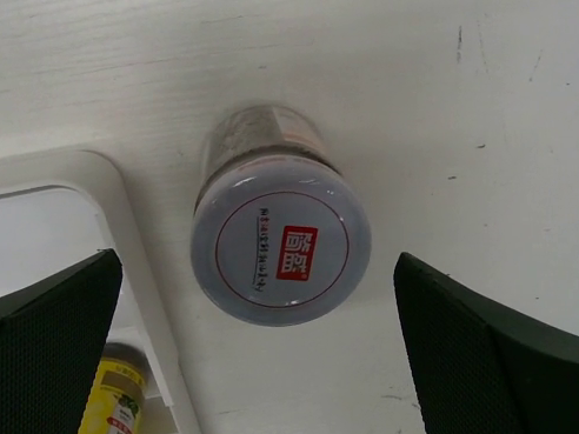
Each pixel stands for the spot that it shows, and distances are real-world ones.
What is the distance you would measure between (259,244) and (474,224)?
16.6 centimetres

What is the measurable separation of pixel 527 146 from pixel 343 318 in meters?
0.143

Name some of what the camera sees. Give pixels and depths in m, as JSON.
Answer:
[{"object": "yellow bottle", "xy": [112, 432], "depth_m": 0.217}]

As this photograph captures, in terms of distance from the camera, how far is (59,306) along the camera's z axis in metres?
0.107

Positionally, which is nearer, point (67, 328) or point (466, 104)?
point (67, 328)

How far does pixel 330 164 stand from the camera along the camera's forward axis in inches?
6.20

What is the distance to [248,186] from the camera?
0.142 metres

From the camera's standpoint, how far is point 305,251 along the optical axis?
153 millimetres

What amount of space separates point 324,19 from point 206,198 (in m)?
0.115

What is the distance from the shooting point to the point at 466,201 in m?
0.261

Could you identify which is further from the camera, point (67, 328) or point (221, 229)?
point (221, 229)

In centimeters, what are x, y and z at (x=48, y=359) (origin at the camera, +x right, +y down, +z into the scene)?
(-5.4, 3.2, 10.2)

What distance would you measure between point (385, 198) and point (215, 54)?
116 mm

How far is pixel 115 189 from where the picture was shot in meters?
0.217

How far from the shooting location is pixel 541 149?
9.95 inches

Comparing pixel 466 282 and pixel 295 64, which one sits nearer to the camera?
pixel 295 64

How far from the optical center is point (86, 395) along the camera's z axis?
4.86 inches

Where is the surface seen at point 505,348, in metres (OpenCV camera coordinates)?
(0.037, 0.023, 0.080)
